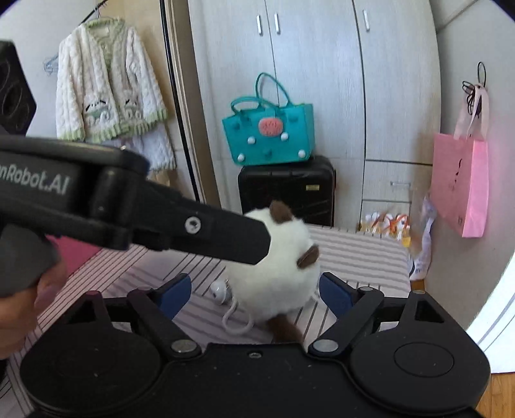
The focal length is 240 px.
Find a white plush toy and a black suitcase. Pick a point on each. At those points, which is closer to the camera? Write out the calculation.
White plush toy: at (272, 288), depth ≈ 14.3 cm
Black suitcase: at (304, 186), depth ≈ 78.9 cm
Comparison: 14.3 < 78.9
Closer to the camera: white plush toy
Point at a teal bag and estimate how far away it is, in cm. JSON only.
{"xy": [267, 134], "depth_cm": 75.7}
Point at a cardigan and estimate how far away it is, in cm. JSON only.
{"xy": [108, 96], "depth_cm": 79.0}
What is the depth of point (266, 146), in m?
0.80
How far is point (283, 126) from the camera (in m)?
0.74
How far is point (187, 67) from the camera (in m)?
1.01
